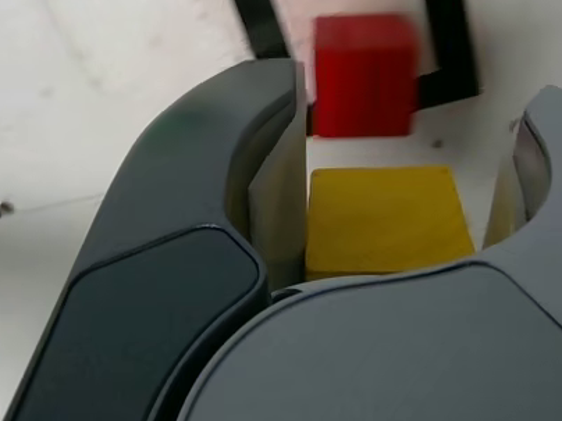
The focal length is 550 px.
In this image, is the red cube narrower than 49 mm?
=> Yes
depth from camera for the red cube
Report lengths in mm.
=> Approx. 208 mm
